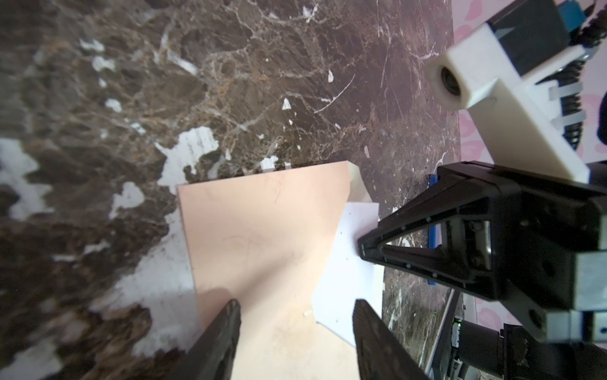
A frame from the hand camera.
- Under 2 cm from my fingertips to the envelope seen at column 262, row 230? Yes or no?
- No
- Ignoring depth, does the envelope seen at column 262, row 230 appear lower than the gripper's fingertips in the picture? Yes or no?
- No
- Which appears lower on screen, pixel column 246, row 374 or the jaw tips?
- Pixel column 246, row 374
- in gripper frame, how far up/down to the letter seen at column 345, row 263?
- Down 29 mm
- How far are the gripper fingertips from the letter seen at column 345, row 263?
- 74 mm
